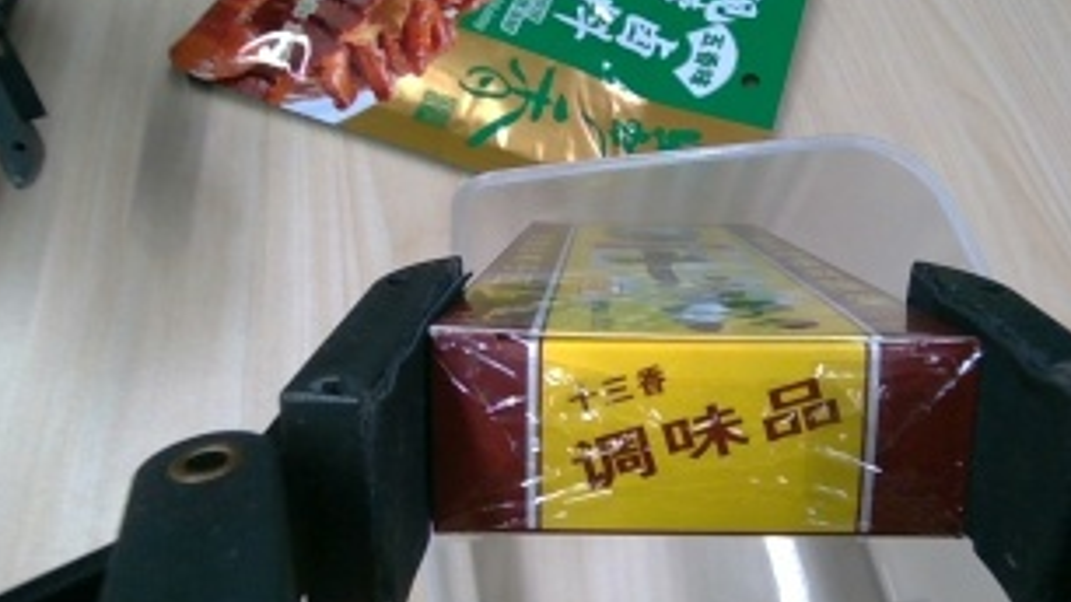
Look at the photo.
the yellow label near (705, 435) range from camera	77 millimeters
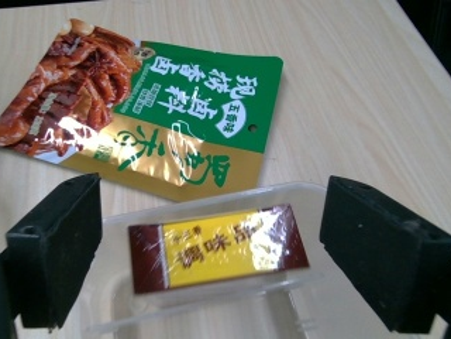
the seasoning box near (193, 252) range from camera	102 millimeters
